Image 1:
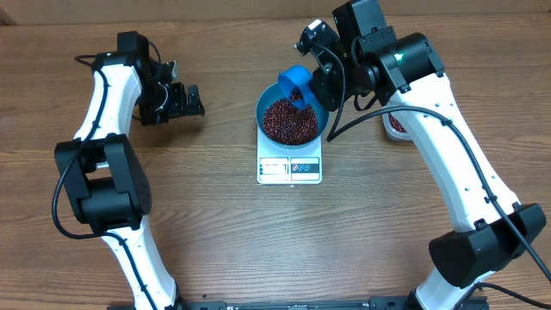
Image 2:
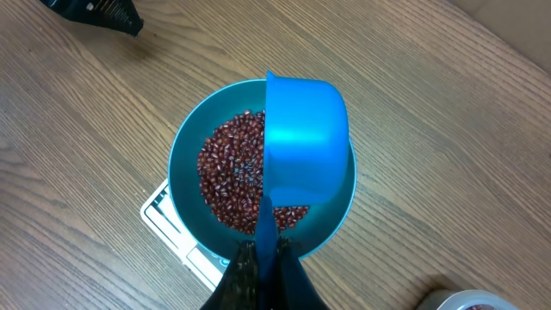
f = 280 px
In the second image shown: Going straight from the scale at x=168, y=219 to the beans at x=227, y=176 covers 10.1 centimetres.
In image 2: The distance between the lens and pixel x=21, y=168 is 35.9 centimetres.
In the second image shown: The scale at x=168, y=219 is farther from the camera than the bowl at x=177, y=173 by 7.1 centimetres.
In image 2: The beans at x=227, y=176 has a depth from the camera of 29.1 centimetres.
